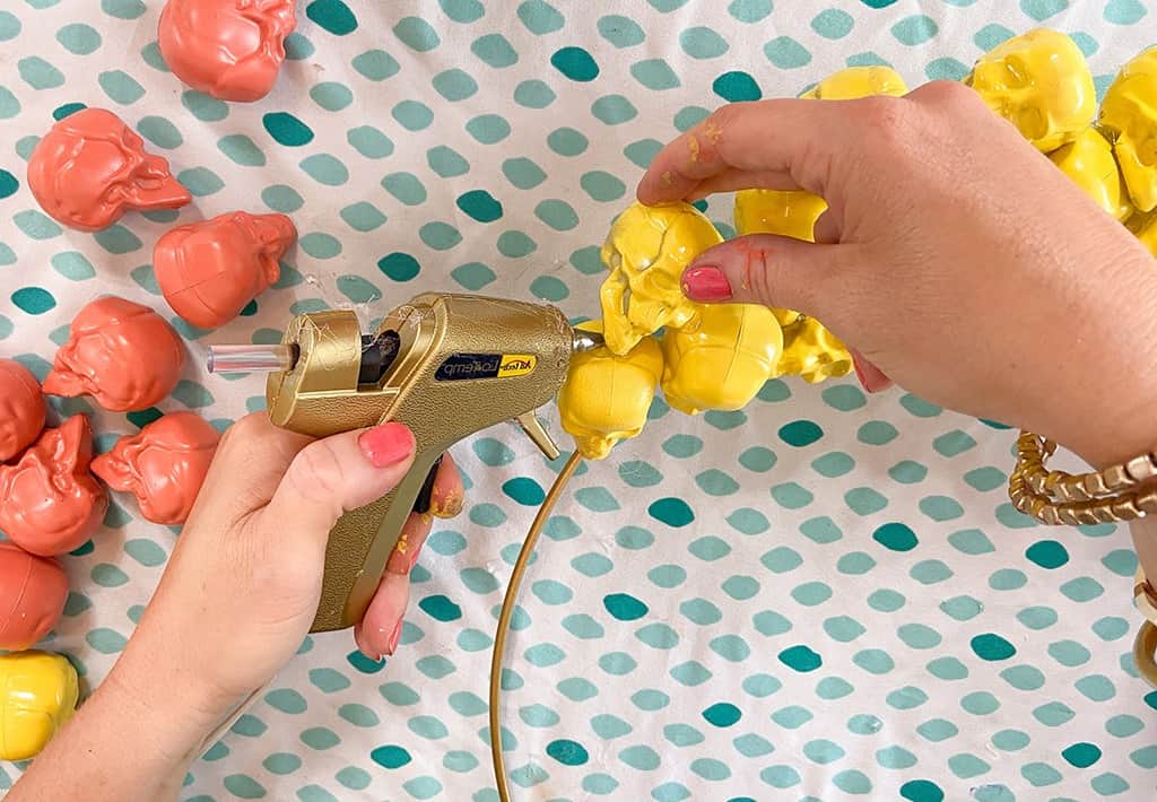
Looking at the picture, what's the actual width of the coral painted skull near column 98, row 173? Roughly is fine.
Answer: 43 mm or so.
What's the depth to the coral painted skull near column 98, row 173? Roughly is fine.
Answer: Somewhere near 474 mm.
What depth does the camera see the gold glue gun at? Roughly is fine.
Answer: About 428 mm.
